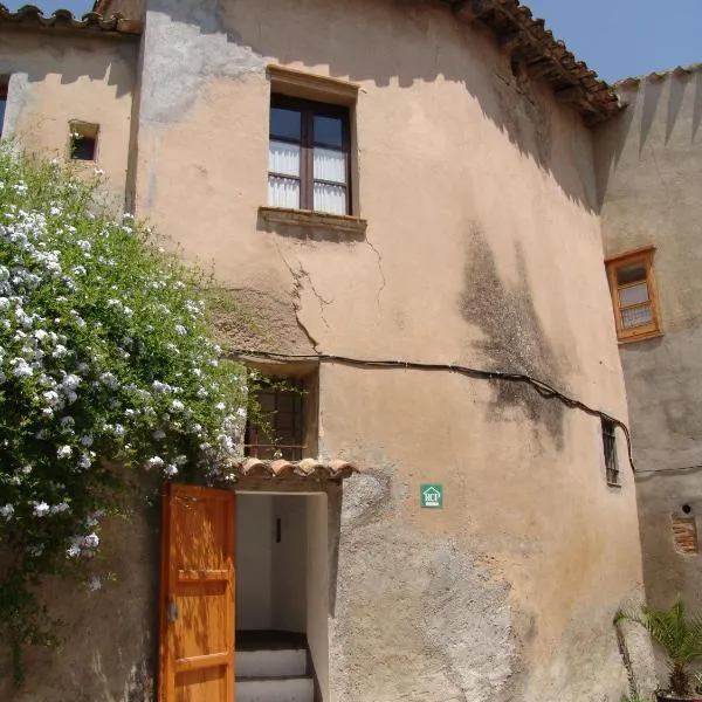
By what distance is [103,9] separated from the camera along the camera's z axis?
1181 centimetres

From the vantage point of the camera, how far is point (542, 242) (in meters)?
11.2

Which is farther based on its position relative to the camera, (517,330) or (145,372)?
(517,330)

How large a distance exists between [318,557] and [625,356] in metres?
6.33

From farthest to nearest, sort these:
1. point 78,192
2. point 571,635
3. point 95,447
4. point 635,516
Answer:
point 635,516, point 571,635, point 78,192, point 95,447

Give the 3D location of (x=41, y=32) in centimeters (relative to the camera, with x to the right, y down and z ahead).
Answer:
(-351, -362, 944)

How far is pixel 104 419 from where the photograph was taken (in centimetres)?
639

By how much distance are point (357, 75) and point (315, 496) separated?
499 centimetres

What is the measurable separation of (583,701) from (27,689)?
6304mm

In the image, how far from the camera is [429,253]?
962 centimetres

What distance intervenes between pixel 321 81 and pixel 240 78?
955 mm

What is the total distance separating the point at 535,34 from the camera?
11.1 meters

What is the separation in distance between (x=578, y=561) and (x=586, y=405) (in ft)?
7.02

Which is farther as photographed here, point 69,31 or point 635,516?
point 635,516

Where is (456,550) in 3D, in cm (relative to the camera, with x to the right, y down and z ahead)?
(112, 211, 879)

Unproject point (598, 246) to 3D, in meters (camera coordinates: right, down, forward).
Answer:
(3.84, -1.62, 12.91)

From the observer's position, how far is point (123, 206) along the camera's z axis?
8953 millimetres

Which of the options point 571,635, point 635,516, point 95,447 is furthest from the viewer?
point 635,516

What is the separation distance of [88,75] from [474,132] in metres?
4.65

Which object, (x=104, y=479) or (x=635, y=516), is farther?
(x=635, y=516)

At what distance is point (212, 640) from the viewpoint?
7621 mm

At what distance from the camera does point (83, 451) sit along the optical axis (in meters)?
6.19

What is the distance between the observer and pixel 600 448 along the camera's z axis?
11.3 m
